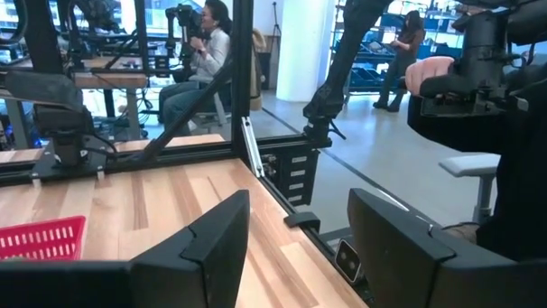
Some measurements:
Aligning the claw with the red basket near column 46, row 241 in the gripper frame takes 31.2 centimetres left and 18.5 centimetres down.
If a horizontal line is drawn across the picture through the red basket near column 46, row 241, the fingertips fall above it.
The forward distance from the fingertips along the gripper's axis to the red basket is 21.7 centimetres.
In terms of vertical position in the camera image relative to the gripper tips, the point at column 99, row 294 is further down.
